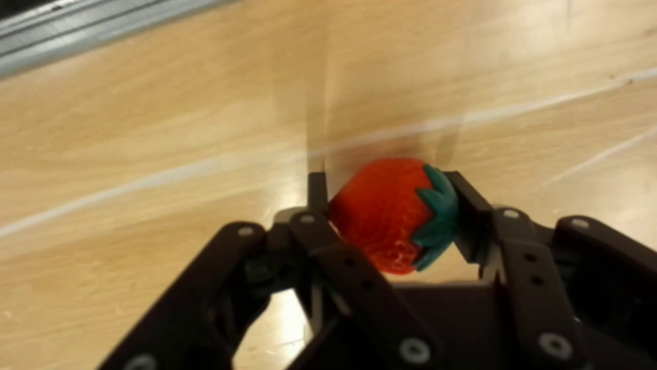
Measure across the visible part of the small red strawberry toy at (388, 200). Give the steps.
Real span ~ 4.4 cm
Edge pixels: (358, 172), (442, 252)
Apparent span = sqrt((442 - 358)**2 + (252 - 172)**2) = 116 px
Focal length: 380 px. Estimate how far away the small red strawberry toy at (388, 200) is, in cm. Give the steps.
Depth = focal length * real span / apparent span = 380 * 4.4 / 116 = 14.4 cm
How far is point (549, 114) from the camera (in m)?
0.153
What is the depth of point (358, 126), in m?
0.151
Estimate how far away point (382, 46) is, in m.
0.135
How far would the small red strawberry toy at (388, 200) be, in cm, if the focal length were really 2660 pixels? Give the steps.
Depth = focal length * real span / apparent span = 2660 * 4.4 / 116 = 100.9 cm
